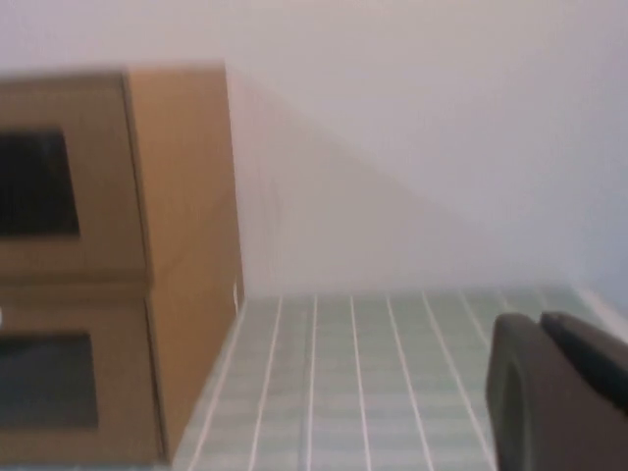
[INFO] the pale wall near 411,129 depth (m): 0.692
